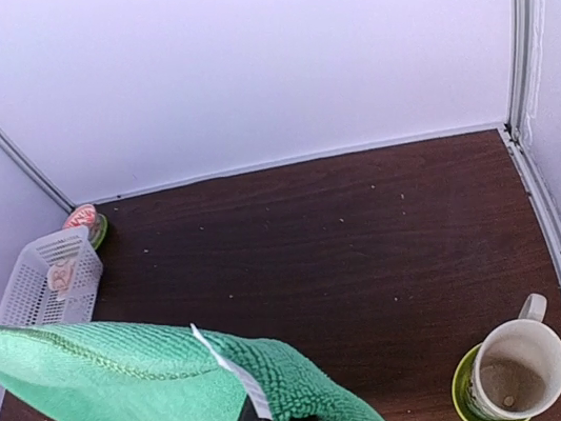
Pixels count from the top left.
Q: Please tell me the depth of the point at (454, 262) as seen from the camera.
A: Approximately 19.0in
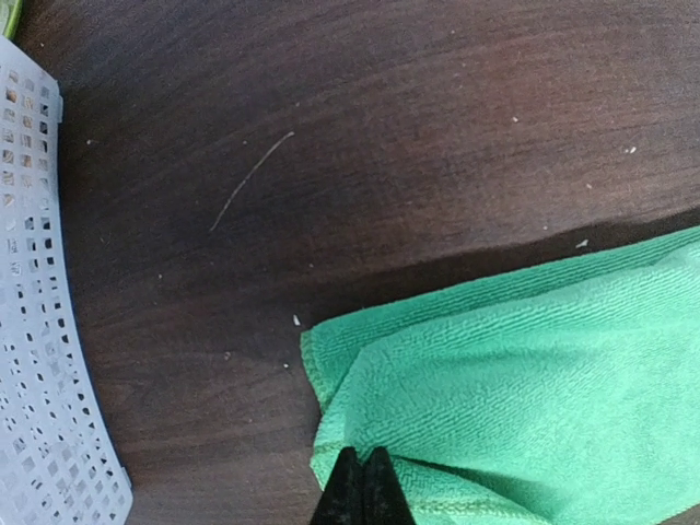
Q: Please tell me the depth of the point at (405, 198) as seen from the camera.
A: Approximately 5.4in
